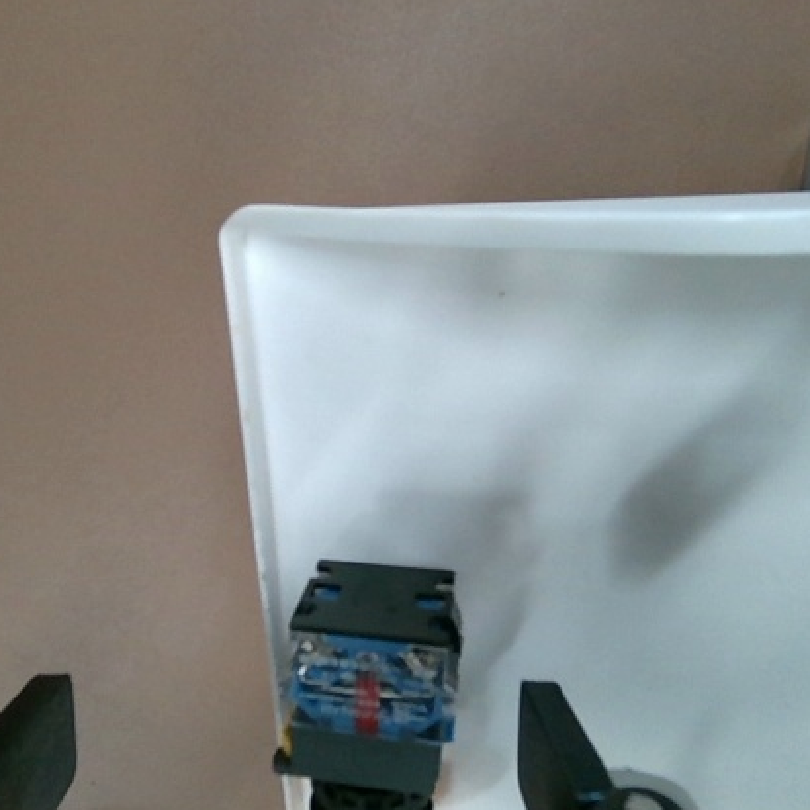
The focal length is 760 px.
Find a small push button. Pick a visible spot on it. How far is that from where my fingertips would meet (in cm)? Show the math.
Where the fingertips would meet: at (303, 699), depth ≈ 16.4 cm
Small push button: at (370, 685), depth ≈ 16.6 cm
Ahead = object depth − fingertip depth = 16.6 − 16.4 = 0.2 cm
Right of the fingertips ≈ 1.5 cm
Down from the fingertips ≈ -0.2 cm
Total distance = √(ahead² + right² + down²) = √(0.2² + 1.5² + (-0.2)²) = 1.5 cm
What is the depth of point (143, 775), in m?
0.516
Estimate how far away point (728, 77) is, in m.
0.312
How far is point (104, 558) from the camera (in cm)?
45.2
